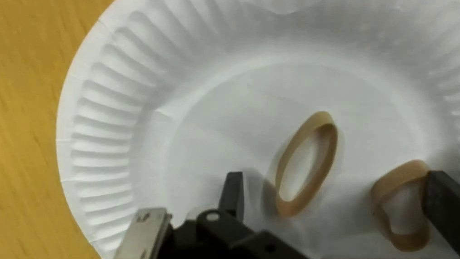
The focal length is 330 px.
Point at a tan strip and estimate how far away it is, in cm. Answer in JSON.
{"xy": [319, 122], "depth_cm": 16.2}
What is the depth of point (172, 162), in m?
0.174
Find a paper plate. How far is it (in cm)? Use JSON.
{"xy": [210, 63], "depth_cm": 15.0}
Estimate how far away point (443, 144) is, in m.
0.163
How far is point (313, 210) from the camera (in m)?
0.186
